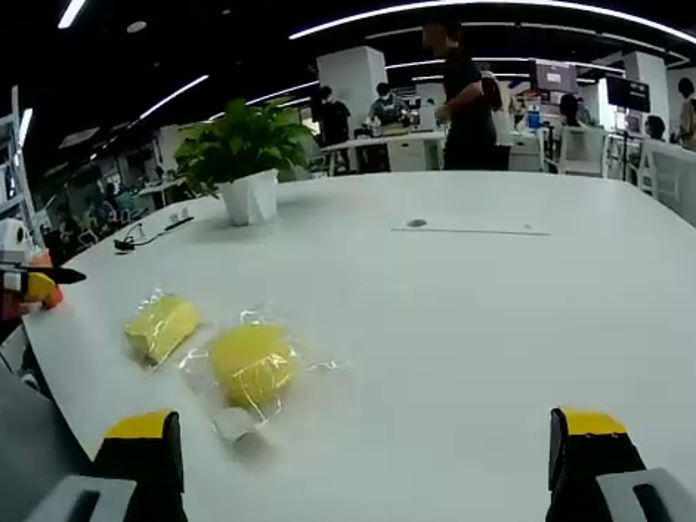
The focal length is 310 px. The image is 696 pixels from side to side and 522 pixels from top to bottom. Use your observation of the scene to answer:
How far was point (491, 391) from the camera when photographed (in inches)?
8.44

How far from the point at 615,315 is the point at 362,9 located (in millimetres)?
4430

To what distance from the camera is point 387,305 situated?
35.6 centimetres

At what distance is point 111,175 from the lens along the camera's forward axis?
447.0 centimetres

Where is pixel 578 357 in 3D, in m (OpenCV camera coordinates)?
(0.209, 0.085, 0.216)

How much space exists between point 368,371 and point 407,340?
5.3 centimetres

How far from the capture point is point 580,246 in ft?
1.304

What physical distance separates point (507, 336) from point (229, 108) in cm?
72.8

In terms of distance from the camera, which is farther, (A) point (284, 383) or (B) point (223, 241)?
(B) point (223, 241)

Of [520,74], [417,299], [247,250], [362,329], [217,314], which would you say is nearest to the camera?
[362,329]

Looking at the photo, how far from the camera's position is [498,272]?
376 mm

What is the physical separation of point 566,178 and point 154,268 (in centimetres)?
122.2

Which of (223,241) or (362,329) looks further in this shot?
(223,241)

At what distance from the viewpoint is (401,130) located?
3740 mm

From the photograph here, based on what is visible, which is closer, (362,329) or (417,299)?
(362,329)

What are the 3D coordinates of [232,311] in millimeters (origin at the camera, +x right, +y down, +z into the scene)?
(-159, 67, 405)

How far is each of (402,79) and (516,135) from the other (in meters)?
3.869

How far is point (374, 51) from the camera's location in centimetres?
476.2

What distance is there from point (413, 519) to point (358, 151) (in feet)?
12.992

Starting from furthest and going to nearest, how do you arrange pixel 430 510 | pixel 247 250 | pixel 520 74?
pixel 520 74, pixel 247 250, pixel 430 510

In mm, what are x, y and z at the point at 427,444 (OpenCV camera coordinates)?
(55, 128, 186)

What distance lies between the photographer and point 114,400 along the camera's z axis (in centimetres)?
26.0

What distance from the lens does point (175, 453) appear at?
0.251ft
